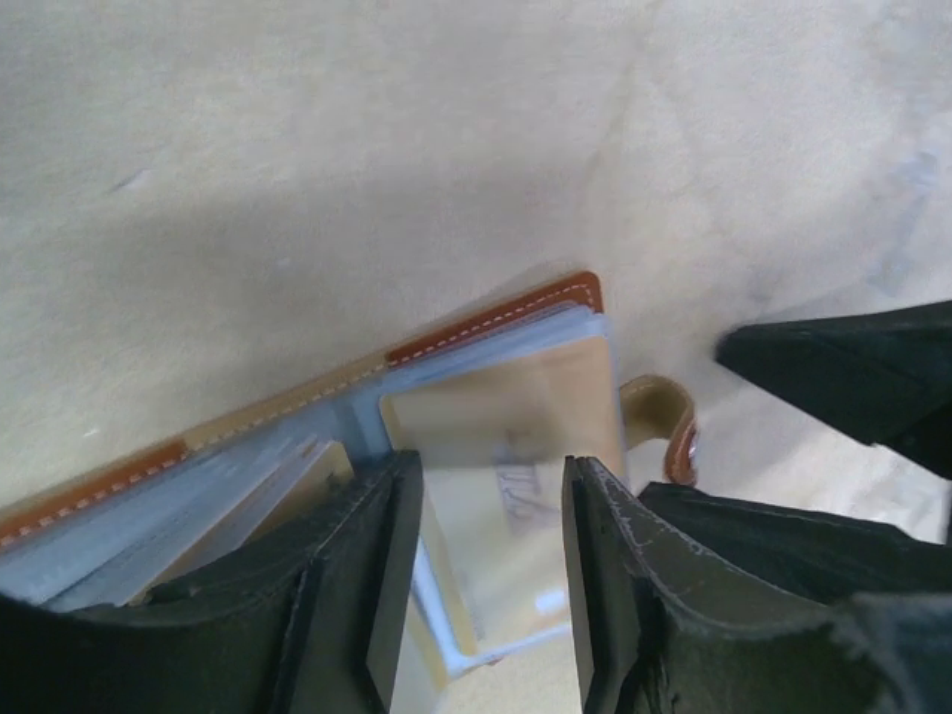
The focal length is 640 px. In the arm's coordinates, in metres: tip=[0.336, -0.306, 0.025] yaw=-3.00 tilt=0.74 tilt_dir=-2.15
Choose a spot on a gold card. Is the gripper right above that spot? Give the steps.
Gold card: pixel (493, 423)
Where the gripper would land: (480, 460)
Gap right in the image ≈ 0.002 m
Gap up in the image ≈ 0.009 m
Image right, in the arm's axes = (cos(yaw), sin(yaw)) = (cos(-3.00), sin(-3.00)) = (-0.990, -0.141)
Image up, in the arm's axes = (-sin(yaw), cos(yaw)) = (0.141, -0.990)
Move = gap right × image right + gap up × image up = 0.002 × (-0.990, -0.141) + 0.009 × (0.141, -0.990) = (-0.001, -0.009) m
Goal = tip + move = (0.336, -0.306) + (-0.001, -0.009) = (0.335, -0.315) m
Distance to move = √((-0.001)² + (-0.009)²) = 0.009 m
Lined up (within 0.02 m)? 0.009 < 0.02, so yes
